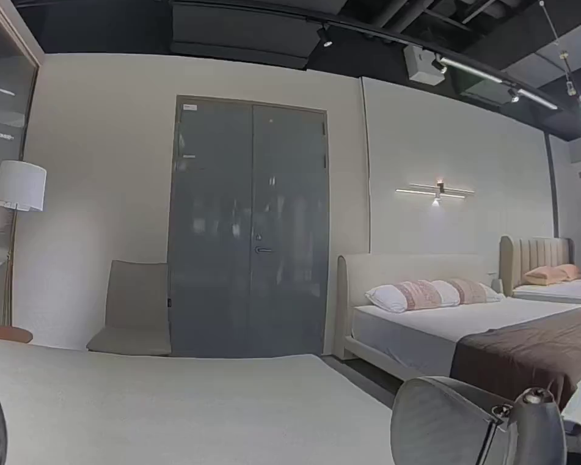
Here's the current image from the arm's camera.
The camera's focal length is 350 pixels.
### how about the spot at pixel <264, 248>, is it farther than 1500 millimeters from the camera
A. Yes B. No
A

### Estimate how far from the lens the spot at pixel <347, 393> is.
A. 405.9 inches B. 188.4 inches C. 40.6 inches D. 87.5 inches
C

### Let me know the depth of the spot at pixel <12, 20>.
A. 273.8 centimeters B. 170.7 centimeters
B

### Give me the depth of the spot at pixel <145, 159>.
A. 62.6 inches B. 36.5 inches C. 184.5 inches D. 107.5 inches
D

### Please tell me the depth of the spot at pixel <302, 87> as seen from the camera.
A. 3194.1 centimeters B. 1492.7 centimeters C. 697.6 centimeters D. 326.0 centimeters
D

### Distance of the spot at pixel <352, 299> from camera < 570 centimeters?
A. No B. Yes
B

